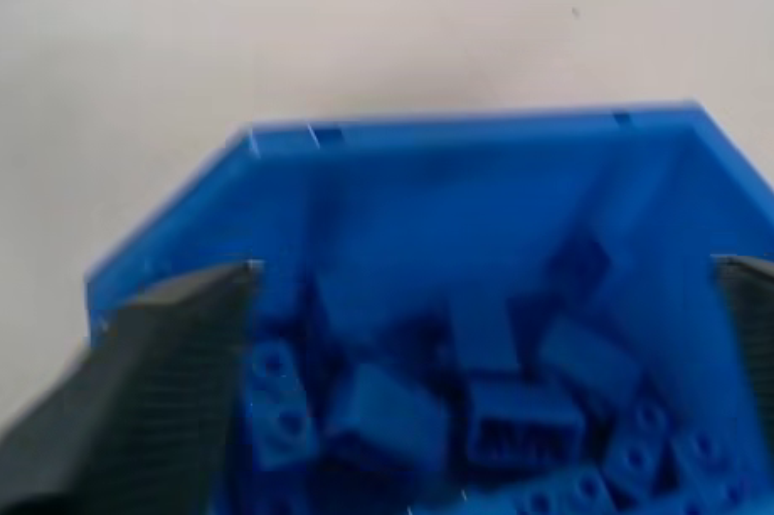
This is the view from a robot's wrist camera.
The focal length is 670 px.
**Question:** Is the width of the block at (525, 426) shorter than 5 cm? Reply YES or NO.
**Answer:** YES

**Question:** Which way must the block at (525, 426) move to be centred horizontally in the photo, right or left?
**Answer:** left

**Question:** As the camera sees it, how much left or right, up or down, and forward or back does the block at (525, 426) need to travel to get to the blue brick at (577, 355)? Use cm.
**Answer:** 1.9 right, then 1.7 up, then 2.0 forward

